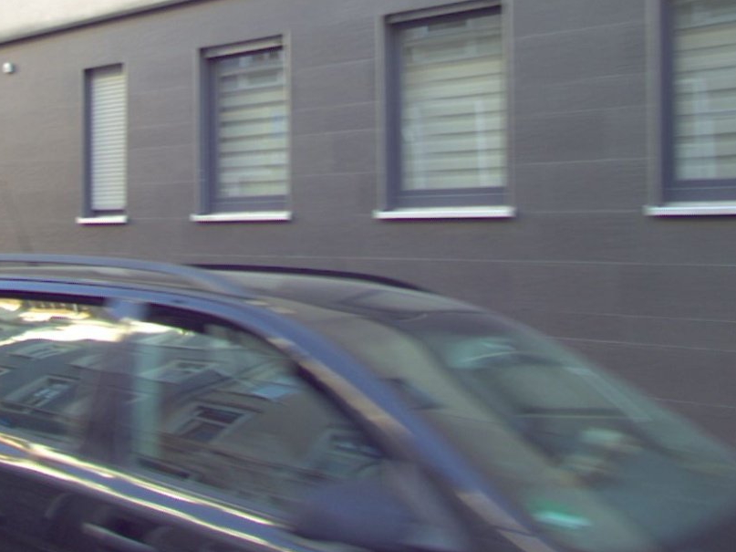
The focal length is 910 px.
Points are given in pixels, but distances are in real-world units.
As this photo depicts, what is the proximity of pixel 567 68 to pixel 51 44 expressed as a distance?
485 cm

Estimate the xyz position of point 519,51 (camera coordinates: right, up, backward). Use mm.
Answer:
(921, 1371, -5927)

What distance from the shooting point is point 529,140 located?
19.3ft

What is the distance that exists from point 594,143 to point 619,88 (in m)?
0.34

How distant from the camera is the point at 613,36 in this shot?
5.67 m

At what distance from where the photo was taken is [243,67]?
745 centimetres

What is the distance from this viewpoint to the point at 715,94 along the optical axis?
5676 millimetres

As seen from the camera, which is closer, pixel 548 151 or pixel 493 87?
pixel 548 151

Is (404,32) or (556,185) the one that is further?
(404,32)

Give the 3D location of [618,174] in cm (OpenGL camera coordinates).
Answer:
(142, 59, -566)

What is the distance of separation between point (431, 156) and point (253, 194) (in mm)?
1470

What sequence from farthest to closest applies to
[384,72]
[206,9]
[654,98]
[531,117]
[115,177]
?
1. [115,177]
2. [206,9]
3. [384,72]
4. [531,117]
5. [654,98]

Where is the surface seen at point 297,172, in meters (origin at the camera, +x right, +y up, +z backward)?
(-0.53, 0.75, -6.80)

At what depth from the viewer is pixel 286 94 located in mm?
7255

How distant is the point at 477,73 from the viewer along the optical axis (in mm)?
6445

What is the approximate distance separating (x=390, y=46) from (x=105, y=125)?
2.94 m

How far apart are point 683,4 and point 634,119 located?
73cm

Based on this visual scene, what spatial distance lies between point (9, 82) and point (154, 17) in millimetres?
2046

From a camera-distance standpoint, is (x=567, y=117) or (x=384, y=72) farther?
(x=384, y=72)

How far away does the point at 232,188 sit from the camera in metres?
7.57

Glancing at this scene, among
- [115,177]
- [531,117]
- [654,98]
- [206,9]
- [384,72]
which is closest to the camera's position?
[654,98]

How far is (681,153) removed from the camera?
5.63 meters

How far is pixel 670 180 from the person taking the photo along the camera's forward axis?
558cm
